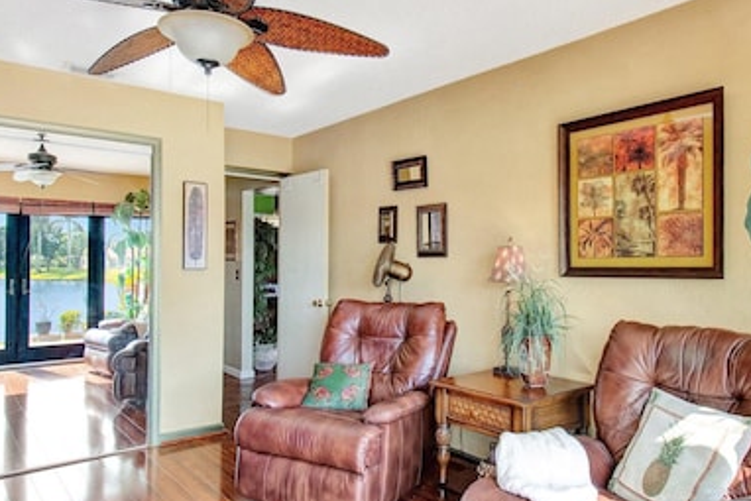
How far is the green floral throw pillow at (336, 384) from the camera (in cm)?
316.6
